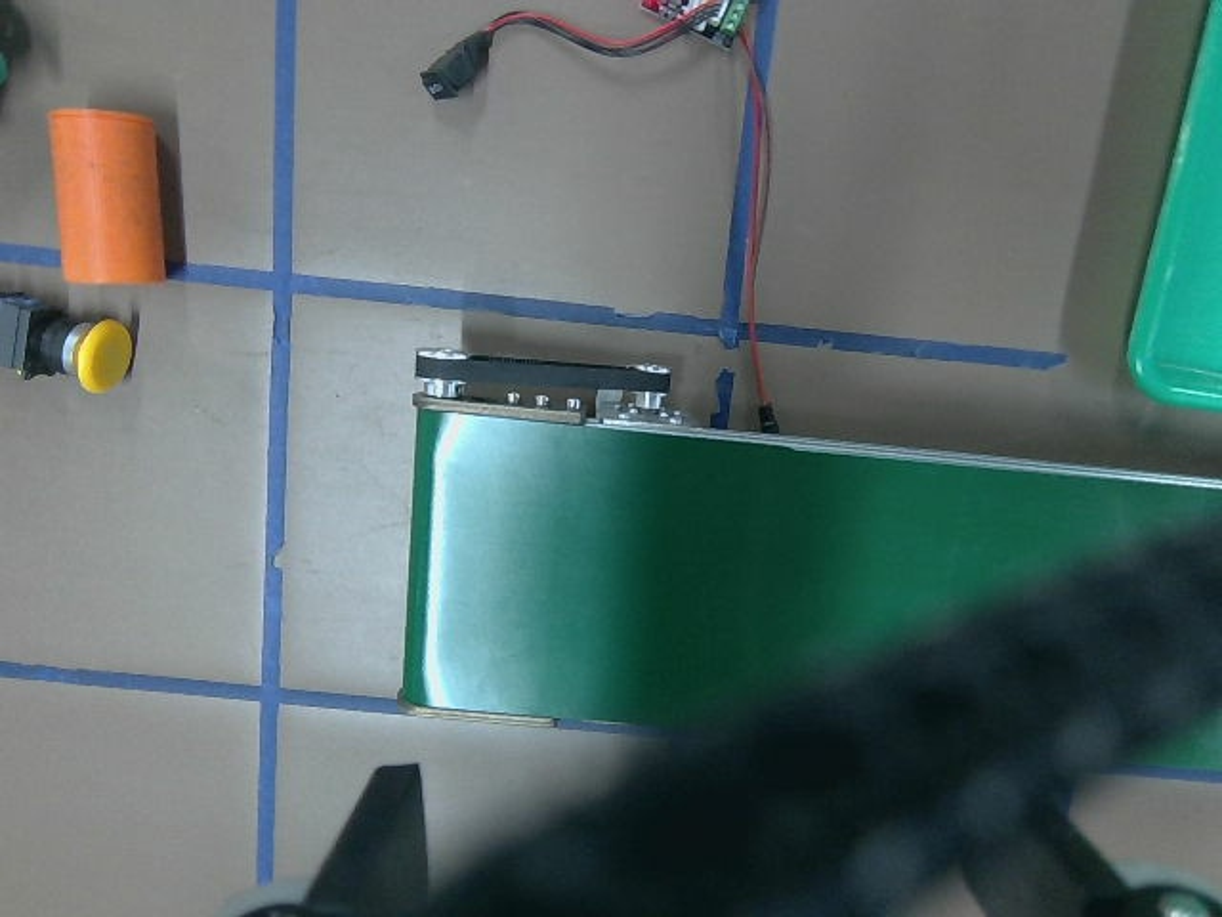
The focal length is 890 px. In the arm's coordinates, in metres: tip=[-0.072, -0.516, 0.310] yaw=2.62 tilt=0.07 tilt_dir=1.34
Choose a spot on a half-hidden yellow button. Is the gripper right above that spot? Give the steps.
Half-hidden yellow button: pixel (104, 352)
Where the gripper would land: (635, 486)
Offset right in the image ≈ -0.273 m
Offset up in the image ≈ 0.067 m
Image right, in the arm's axes = (cos(yaw), sin(yaw)) = (cos(2.62), sin(2.62)) = (-0.867, 0.498)
Image up, in the arm's axes = (-sin(yaw), cos(yaw)) = (-0.498, -0.867)
Move = offset right × image right + offset up × image up = -0.273 × (-0.867, 0.498) + 0.067 × (-0.498, -0.867) = (0.203, -0.194) m
Goal = tip + move = (-0.072, -0.516) + (0.203, -0.194) = (0.131, -0.710) m
Length of the move = √(0.203² + (-0.194)²) = 0.281 m
Lined up (within 0.02 m)? 0.281 ≥ 0.02, so no
